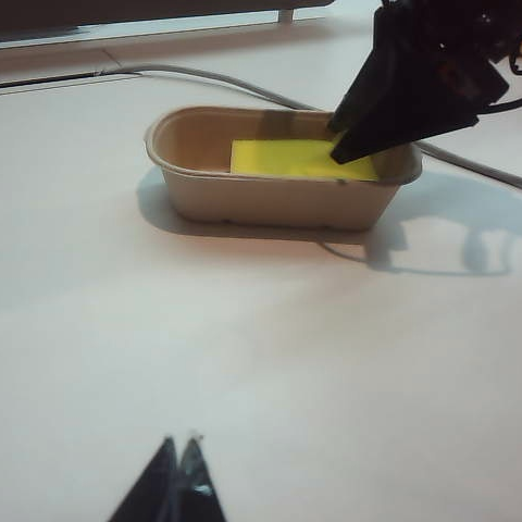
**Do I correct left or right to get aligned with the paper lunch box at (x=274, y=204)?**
right

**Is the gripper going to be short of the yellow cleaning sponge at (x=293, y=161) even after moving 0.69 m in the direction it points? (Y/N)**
N

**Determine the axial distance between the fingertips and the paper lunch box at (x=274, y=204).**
about 0.235 m

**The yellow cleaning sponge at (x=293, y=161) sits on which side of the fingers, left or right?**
right

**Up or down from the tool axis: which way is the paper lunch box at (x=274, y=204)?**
down

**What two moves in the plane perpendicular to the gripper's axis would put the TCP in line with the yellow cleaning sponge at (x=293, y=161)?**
0.051 m right, 0.028 m down

